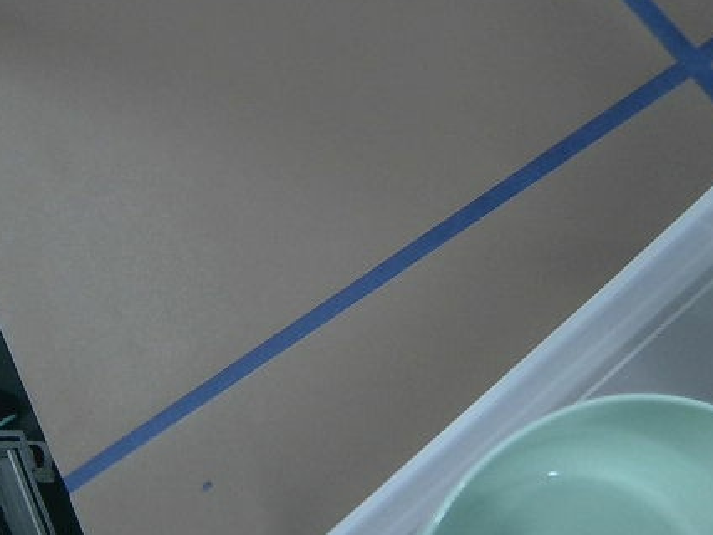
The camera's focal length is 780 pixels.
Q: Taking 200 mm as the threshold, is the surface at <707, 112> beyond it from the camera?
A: Yes
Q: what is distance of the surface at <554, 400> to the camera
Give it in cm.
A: Roughly 34.4 cm
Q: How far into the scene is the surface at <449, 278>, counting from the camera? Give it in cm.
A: Roughly 37.2 cm
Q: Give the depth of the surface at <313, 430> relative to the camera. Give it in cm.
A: Roughly 37.5 cm
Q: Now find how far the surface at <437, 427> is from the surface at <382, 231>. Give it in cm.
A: Roughly 9.9 cm
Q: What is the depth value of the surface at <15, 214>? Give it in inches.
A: Roughly 18.2 in
